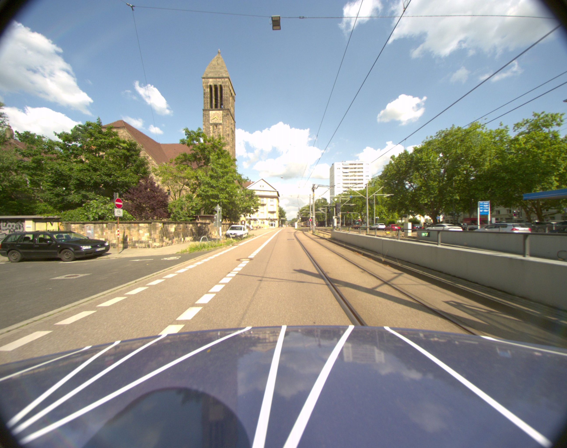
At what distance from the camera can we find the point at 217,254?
467 inches

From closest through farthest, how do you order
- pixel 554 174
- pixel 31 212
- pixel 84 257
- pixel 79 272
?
pixel 79 272 < pixel 84 257 < pixel 31 212 < pixel 554 174

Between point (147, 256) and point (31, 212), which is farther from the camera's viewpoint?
point (31, 212)

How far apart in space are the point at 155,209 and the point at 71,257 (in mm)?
11480

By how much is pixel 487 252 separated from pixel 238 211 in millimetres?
28492

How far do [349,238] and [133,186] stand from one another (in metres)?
19.7

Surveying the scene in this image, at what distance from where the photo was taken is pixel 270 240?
64.0 feet

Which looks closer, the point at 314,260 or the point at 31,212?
the point at 314,260

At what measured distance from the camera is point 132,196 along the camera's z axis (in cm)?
1819

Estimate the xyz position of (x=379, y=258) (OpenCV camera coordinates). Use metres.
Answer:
(4.10, 1.37, 8.60)

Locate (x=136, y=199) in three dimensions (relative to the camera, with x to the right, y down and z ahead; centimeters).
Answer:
(-1385, -251, 1861)

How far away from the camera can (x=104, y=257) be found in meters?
11.0

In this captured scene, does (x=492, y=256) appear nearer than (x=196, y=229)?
Yes

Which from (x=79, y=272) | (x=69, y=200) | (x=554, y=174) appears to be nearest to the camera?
(x=79, y=272)

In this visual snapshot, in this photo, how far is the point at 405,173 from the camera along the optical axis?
1658 inches

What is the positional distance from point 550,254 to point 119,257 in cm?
2143

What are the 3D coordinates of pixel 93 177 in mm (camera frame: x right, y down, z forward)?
(-16036, -4117, 16694)

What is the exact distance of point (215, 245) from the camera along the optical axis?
13711 millimetres

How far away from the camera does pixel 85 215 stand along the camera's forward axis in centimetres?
1401

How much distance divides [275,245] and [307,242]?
3.55m

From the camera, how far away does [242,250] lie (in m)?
13.4

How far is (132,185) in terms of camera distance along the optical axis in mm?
18588

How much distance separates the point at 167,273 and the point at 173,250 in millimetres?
6549
